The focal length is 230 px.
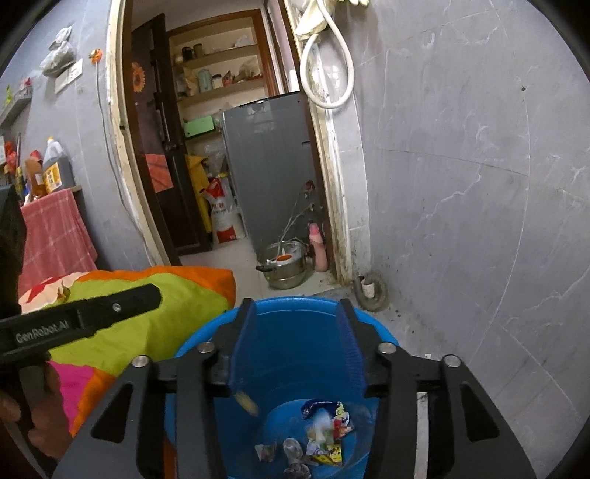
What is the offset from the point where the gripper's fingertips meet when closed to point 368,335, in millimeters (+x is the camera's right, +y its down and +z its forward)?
(31, 2, -41)

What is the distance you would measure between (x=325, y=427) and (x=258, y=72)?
2315 millimetres

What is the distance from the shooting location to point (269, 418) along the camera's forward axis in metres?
0.368

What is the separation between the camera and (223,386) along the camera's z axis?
6.3 cm

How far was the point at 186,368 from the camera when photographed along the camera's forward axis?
6.5 cm

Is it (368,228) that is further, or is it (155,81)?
(155,81)

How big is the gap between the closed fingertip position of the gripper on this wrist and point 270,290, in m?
0.947

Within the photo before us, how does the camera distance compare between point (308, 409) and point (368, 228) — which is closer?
point (308, 409)

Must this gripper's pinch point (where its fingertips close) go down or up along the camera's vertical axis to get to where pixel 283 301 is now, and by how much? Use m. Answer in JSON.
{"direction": "down", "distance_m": 0.044}

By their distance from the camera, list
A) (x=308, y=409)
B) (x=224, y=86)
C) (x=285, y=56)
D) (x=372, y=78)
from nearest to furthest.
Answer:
(x=308, y=409) → (x=372, y=78) → (x=285, y=56) → (x=224, y=86)

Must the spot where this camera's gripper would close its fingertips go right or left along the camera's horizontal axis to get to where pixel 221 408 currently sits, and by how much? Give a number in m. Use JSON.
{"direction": "left", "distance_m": 0.108}

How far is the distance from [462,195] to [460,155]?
0.273 feet

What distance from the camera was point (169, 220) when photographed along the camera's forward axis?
4.671 feet

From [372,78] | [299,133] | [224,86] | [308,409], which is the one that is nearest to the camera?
[308,409]

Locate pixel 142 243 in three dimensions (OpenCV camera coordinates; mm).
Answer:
(-561, -11, 710)

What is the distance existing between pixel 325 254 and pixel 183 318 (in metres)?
0.840

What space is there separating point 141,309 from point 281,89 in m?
1.983

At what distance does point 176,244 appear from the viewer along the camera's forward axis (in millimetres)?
1498

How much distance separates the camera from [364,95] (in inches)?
23.00

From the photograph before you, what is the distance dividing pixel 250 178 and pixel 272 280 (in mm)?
503

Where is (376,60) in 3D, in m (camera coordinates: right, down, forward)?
(0.235, -0.520, 0.444)

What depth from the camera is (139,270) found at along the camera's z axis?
74.1 cm

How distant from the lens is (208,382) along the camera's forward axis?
2.49 inches

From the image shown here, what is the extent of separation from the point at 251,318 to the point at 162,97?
1.731 m

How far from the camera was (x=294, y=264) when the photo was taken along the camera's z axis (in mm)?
1001

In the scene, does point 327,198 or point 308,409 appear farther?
point 327,198

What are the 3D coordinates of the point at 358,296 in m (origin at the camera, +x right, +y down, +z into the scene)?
(0.264, 0.204, 0.876)
